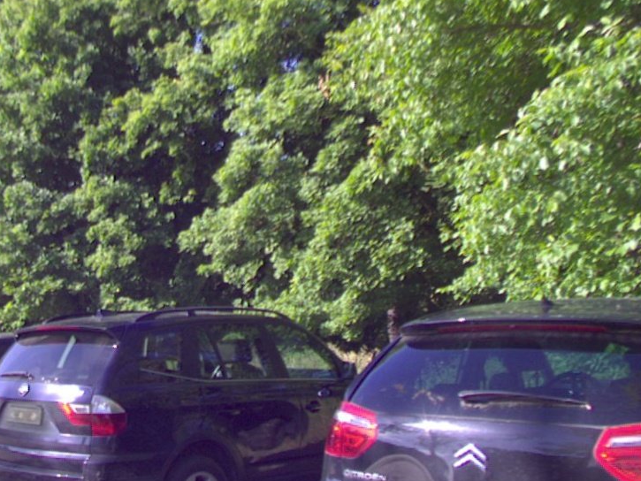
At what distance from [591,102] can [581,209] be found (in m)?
1.14

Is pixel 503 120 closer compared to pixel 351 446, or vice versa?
pixel 351 446

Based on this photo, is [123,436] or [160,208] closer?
[123,436]

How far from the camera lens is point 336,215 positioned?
1876cm

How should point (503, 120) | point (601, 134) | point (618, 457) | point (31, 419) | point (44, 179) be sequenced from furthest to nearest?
point (44, 179) → point (503, 120) → point (601, 134) → point (31, 419) → point (618, 457)

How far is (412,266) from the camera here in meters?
18.0

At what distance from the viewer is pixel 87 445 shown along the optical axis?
5347 mm

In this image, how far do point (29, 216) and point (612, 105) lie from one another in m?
17.6

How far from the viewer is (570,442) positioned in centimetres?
357

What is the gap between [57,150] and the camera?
30.5 m

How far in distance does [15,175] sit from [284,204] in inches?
381

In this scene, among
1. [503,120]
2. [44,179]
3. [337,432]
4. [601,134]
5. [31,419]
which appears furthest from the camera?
[44,179]

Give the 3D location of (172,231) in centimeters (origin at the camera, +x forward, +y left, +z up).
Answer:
(2412, 402, 29)

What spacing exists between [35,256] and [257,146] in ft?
23.0

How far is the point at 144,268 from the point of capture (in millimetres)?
27377

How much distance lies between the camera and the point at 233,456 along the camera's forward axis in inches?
241

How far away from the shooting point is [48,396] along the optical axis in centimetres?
554

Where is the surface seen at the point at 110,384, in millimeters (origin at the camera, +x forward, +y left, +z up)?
(5544, 1341, -894)

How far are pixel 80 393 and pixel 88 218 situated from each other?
20162mm

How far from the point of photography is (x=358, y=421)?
4.15 meters

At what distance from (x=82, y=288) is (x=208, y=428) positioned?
18980 millimetres

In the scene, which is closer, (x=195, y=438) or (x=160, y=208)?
(x=195, y=438)

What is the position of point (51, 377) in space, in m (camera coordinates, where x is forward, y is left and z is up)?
(5.69, 1.79, -0.88)
